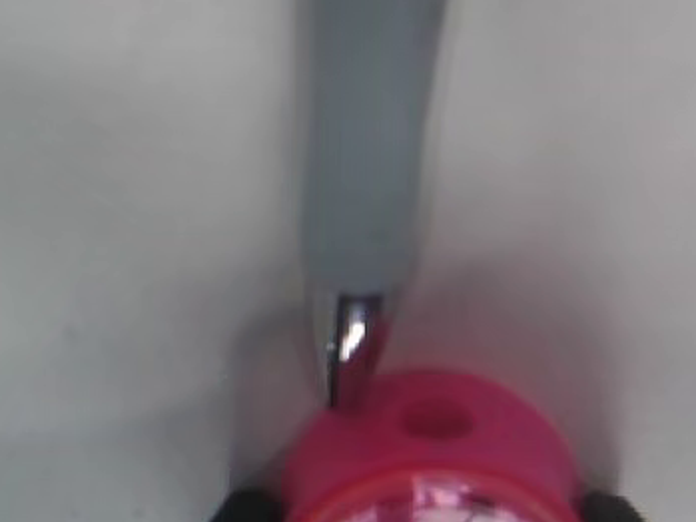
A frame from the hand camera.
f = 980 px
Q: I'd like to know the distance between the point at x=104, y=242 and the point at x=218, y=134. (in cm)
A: 1.7 cm.
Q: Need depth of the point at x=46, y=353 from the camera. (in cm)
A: 10.7 cm.
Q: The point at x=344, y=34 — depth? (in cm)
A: 8.6 cm.
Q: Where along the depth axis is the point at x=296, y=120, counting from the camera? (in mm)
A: 95 mm.
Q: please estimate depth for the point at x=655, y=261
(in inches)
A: 4.0 in.
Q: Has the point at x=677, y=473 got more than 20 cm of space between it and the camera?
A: No.
